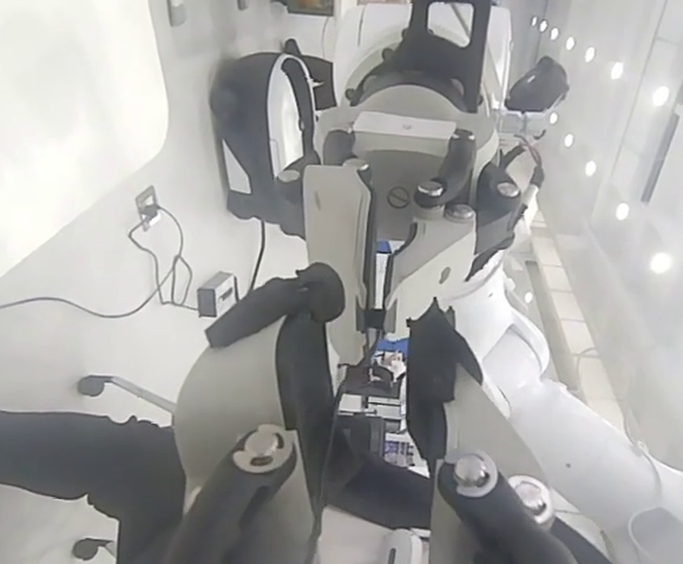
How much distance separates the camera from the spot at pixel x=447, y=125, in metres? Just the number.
0.212
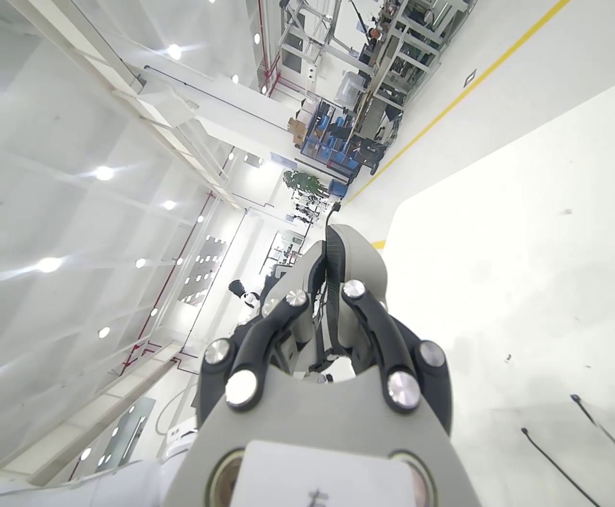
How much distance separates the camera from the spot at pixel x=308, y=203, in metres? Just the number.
6.310
